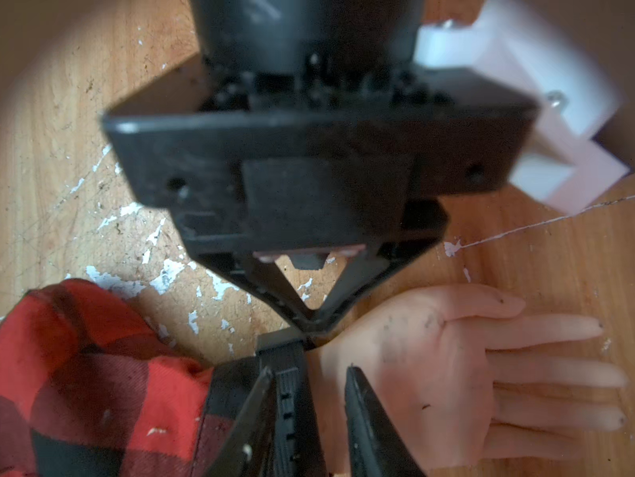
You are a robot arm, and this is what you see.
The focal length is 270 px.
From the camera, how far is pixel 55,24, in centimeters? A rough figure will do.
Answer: 18 centimeters
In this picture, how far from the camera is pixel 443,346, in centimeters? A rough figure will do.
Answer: 15 centimeters
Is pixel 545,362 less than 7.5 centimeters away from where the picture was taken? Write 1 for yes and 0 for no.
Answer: 0
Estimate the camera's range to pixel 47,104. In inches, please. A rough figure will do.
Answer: 7 inches
